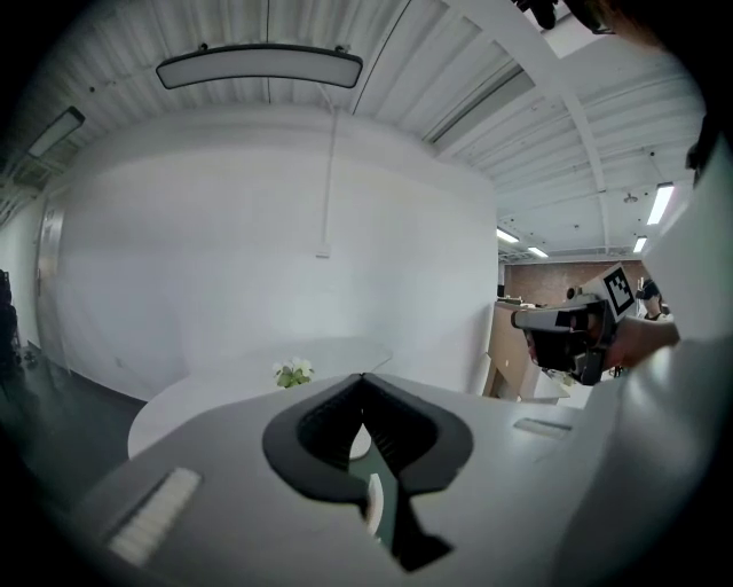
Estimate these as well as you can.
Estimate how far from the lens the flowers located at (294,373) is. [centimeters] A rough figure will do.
43 cm
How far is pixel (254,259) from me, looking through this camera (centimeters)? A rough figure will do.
96 cm
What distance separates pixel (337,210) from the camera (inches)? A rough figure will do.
44 in
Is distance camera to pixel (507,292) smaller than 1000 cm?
yes
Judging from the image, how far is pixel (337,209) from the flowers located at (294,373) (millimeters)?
1048 mm
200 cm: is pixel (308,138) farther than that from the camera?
no
